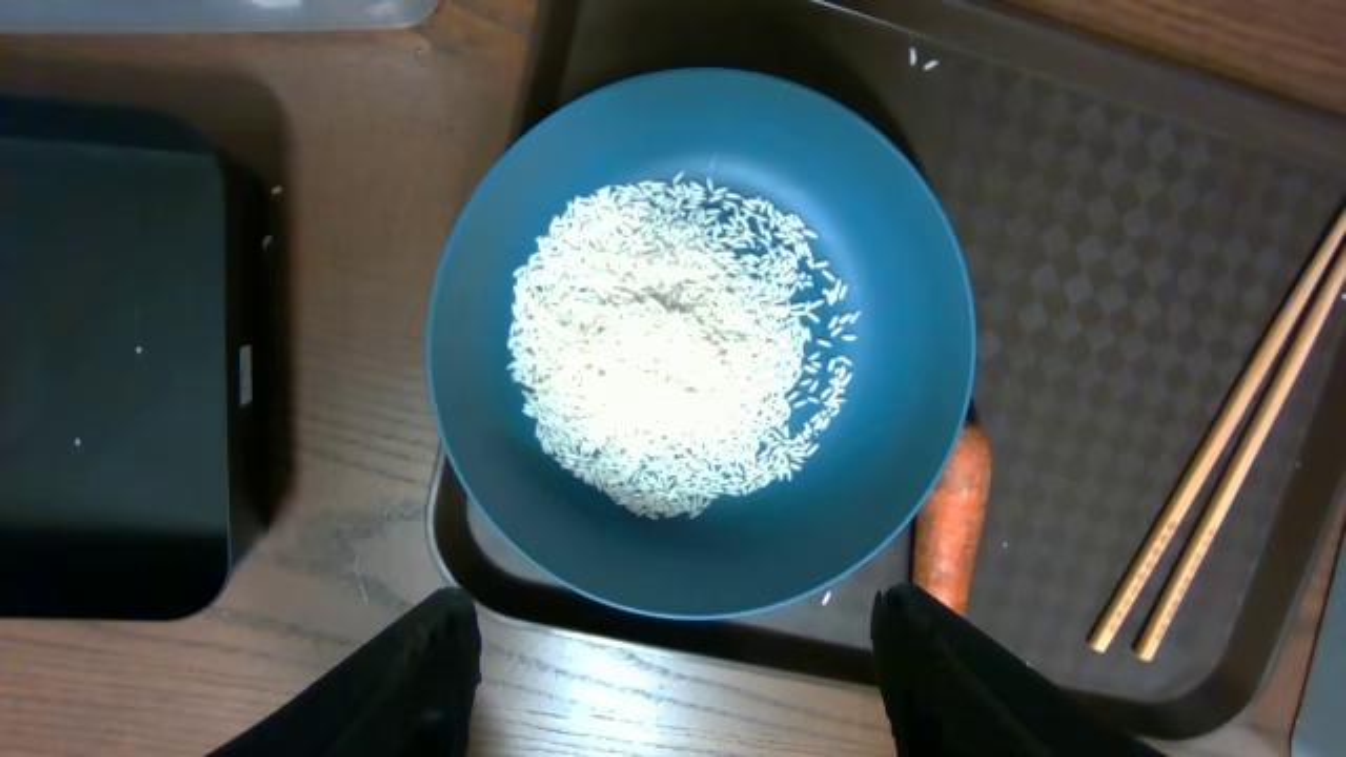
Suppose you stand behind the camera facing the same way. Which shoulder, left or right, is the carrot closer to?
right
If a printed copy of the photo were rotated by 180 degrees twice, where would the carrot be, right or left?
right
